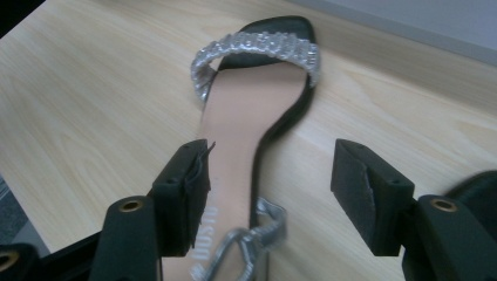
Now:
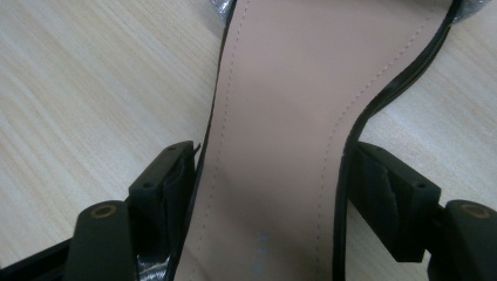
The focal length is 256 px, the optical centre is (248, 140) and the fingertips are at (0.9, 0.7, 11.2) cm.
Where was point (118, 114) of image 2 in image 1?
[150, 158]
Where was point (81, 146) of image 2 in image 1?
[127, 180]
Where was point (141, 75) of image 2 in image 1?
[164, 137]
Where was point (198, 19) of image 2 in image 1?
[193, 105]
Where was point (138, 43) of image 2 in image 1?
[163, 122]
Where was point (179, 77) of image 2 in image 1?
[184, 135]
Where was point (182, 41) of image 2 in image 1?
[185, 117]
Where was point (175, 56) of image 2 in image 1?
[182, 125]
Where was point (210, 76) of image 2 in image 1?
[199, 129]
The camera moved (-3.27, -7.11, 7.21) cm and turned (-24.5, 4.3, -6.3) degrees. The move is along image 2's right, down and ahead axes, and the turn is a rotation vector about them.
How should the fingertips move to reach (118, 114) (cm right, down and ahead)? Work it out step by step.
In image 1: (150, 158)
Lens distortion: small
Corrected for the turn = (150, 158) rotated by (24.5, -4.3, 6.3) degrees = (123, 29)
Parallax in y = 29 − 114 = -85 px
Pixels from centre = 29 − 140 = -111 px
Depth = (focal length × move down − pixels from centre × move ahead) / parallax = (256 × (-7.11) − (-111) × 7.21) / (-85) = (-1820.16 − (-800.31)) / (-85) = -1019.85 / (-85) = 12.0 cm
Right of the camera = (x − centre x) × depth / focal length = (118 − 248) × 12.0 / 256 = -6.1 cm
Down from the camera = (y − centre y) × depth / focal length = (114 − 140) × 12.0 / 256 = -1.2 cm
From the fingertips = (right, down, depth) − fingertips = (-6.1, -1.2, 12.0) − (0.9, 0.7, 11.2) = (-7.0, -1.9, 0.8) cm
Is that point where the fingertips would close? no
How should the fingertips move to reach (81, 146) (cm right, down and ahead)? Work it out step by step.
In image 1: (127, 180)
Lens distortion: small
Corrected for the turn = (127, 180) rotated by (24.5, -4.3, 6.3) degrees = (100, 52)
Parallax in y = 52 − 146 = -94 px
Pixels from centre = 52 − 140 = -88 px
Depth = (focal length × move down − pixels from centre × move ahead) / parallax = (256 × (-7.11) − (-88) × 7.21) / (-94) = (-1820.16 − (-634.48)) / (-94) = -1185.68 / (-94) = 12.6 cm
Right of the camera = (x − centre x) × depth / focal length = (81 − 248) × 12.6 / 256 = -8.2 cm
Down from the camera = (y − centre y) × depth / focal length = (146 − 140) × 12.6 / 256 = 0.3 cm
From the fingertips = (right, down, depth) − fingertips = (-8.2, 0.3, 12.6) − (0.9, 0.7, 11.2) = (-9.1, -0.4, 1.4) cm
Is that point where the fingertips would close? no
